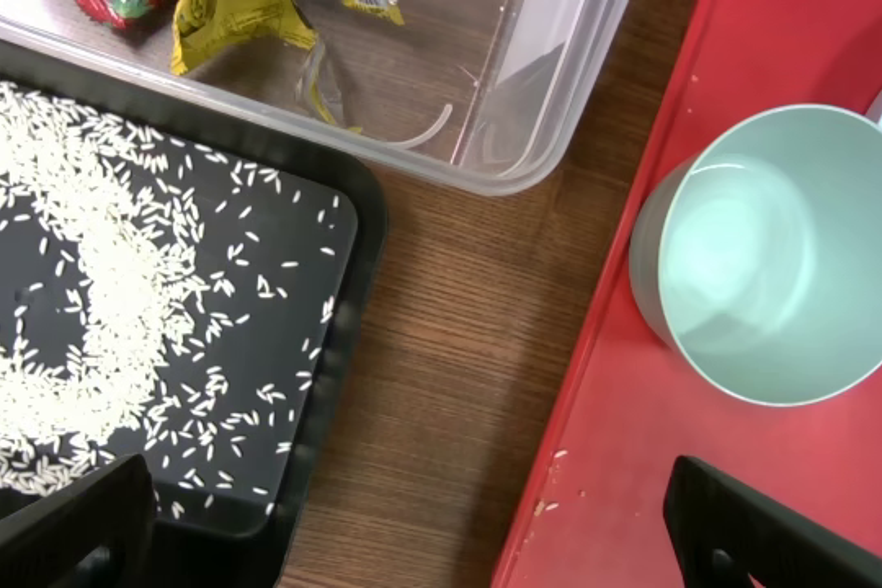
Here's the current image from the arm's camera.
Input: Checking: how far is the red tray at (835, 456) from my camera right now?
Options: 27.4 cm | 4.9 cm | 8.7 cm | 15.4 cm
Output: 27.4 cm
Input: sideways move needed to align with the yellow wrapper at (208, 30)?
Options: left by 6.9 cm | right by 6.9 cm
Output: left by 6.9 cm
Input: Right or left: which way to slide the gripper toward the red tray at (835, 456)?
Options: left | right
Output: right
Input: What vertical jog, in the gripper's own frame, puts the fingertips in line with the yellow wrapper at (208, 30)?
Options: down by 7.5 cm | up by 7.5 cm
Output: up by 7.5 cm
